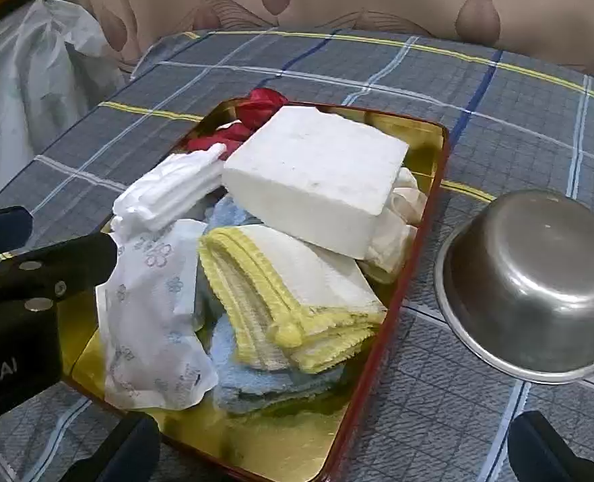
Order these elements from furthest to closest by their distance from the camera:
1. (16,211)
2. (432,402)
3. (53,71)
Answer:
(53,71) > (432,402) > (16,211)

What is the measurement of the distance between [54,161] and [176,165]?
0.950ft

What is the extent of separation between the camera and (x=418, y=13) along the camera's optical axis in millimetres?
431

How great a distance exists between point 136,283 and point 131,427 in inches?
4.12

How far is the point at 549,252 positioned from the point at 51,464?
302 millimetres

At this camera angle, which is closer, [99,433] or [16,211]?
[16,211]

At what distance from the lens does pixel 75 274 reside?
0.390ft

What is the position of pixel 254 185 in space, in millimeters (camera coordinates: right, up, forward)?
(-18, 24, 176)

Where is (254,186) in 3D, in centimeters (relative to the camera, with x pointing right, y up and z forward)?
(-1.8, 2.4, 17.6)

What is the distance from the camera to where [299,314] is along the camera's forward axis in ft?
0.48

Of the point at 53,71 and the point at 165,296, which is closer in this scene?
the point at 165,296

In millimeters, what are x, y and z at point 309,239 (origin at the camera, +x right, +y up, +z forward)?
(5, 1, 181)

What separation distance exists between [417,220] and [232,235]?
10.1 cm

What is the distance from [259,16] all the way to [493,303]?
0.56 meters

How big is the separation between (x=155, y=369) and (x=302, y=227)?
96mm

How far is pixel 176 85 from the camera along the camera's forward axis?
46.8cm

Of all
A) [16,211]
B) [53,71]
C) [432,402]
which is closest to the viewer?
[16,211]

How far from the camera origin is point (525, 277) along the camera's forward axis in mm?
180

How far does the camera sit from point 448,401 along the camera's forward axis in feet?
0.60

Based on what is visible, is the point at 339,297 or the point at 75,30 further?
the point at 75,30

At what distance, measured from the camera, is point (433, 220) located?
265 mm

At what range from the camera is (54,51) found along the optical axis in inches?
28.09

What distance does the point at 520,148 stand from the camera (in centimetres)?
30.6
